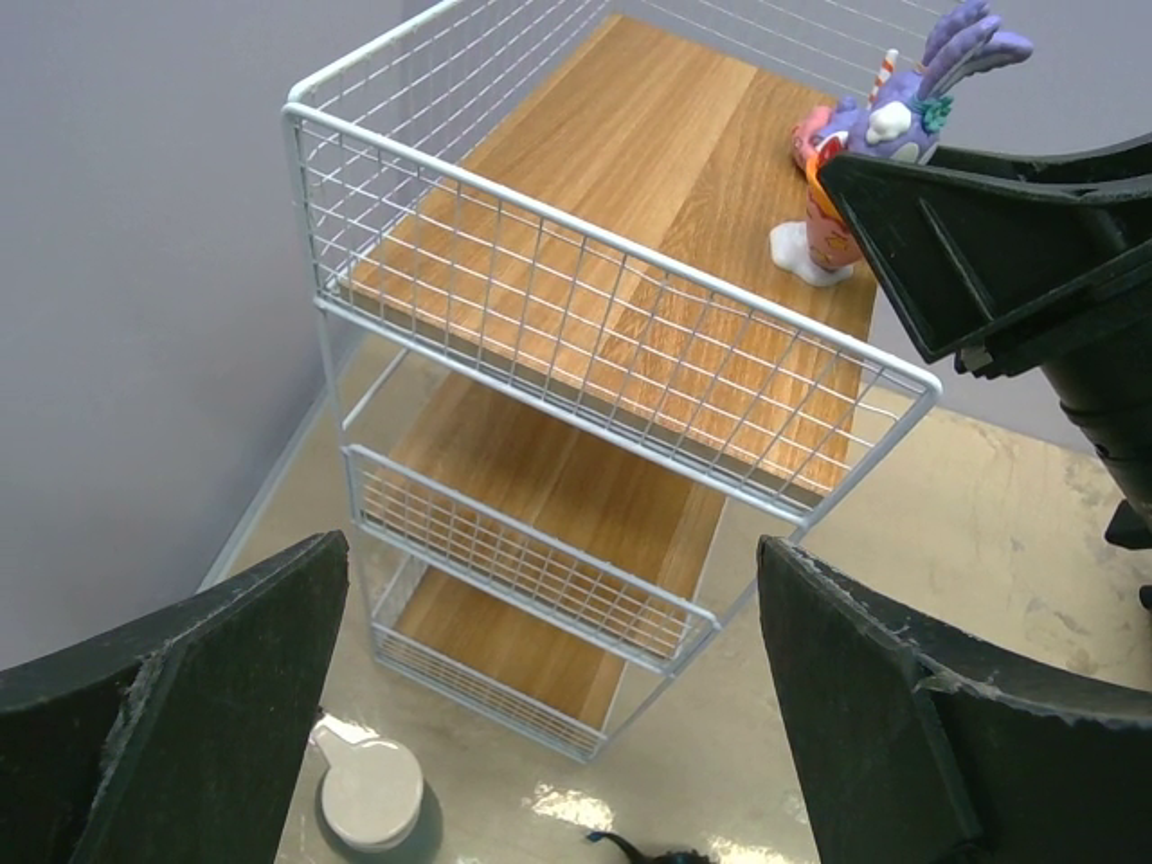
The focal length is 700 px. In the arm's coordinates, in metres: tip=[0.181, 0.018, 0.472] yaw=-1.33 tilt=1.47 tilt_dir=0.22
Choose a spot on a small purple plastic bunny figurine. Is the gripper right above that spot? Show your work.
Small purple plastic bunny figurine: pixel (902, 117)
Where the gripper would land: (448, 833)
Offset right in the picture ≈ 0.117 m
Offset up in the picture ≈ 0.168 m
Picture right, in the arm's axes = (cos(yaw), sin(yaw)) = (cos(-1.33), sin(-1.33)) = (0.238, -0.971)
Picture up, in the arm's axes = (-sin(yaw), cos(yaw)) = (0.971, 0.238)
Move = offset right × picture right + offset up × picture up = 0.117 × (0.238, -0.971) + 0.168 × (0.971, 0.238) = (0.191, -0.074) m
Goal = tip + move = (0.181, 0.018) + (0.191, -0.074) = (0.372, -0.056) m
Length of the move = √(0.191² + (-0.074)²) = 0.205 m
Lined up (within 0.02 m)? 0.205 ≥ 0.02, so no
